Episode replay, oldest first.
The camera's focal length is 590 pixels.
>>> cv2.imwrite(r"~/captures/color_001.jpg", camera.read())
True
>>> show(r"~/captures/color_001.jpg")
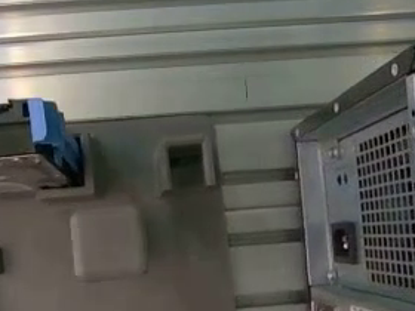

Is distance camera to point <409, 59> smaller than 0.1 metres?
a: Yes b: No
b
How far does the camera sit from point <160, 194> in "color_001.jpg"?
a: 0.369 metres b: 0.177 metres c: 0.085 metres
a
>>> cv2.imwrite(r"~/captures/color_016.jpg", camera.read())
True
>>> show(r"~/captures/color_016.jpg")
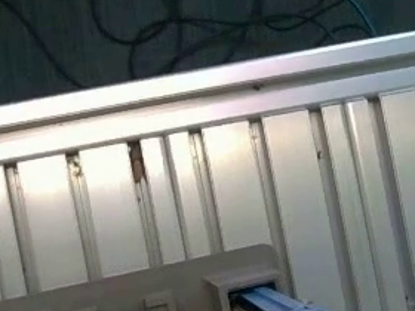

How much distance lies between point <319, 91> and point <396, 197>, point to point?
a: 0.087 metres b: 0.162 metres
a
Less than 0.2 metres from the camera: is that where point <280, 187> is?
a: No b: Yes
a
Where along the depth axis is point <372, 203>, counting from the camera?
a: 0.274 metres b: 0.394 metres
b
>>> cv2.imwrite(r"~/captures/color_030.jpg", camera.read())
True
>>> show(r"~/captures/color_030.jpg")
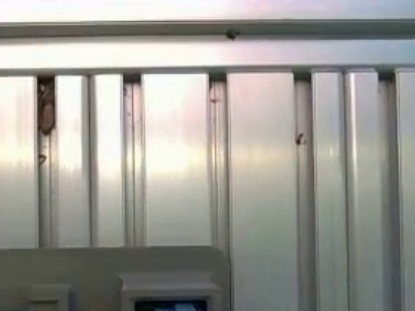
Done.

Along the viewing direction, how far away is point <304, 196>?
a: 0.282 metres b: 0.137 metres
a
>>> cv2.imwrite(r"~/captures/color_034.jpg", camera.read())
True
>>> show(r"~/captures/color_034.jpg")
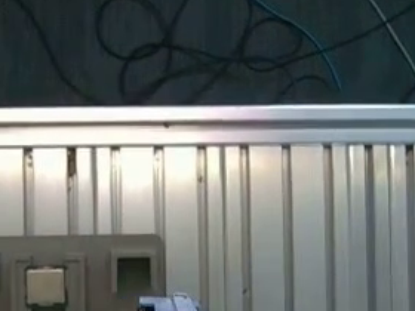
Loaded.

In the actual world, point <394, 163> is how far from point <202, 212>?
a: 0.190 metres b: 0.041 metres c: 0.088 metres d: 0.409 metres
a
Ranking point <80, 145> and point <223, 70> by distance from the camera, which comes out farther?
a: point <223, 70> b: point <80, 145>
a
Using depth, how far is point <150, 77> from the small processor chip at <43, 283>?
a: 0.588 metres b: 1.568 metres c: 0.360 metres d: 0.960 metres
d
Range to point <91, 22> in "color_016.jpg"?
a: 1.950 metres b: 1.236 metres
b
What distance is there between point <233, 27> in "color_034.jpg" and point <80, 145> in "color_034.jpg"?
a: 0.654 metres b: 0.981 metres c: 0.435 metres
b
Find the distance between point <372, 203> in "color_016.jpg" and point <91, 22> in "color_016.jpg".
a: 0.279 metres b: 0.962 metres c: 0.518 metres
b
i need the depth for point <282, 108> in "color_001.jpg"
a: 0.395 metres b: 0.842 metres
a
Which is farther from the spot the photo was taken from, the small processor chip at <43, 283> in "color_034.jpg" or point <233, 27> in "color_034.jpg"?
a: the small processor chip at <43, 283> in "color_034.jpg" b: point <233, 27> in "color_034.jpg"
b
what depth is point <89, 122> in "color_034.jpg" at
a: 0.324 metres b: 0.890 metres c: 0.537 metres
c
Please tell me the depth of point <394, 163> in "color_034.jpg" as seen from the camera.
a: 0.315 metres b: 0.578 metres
b
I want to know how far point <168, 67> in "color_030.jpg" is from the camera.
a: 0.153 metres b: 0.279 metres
b
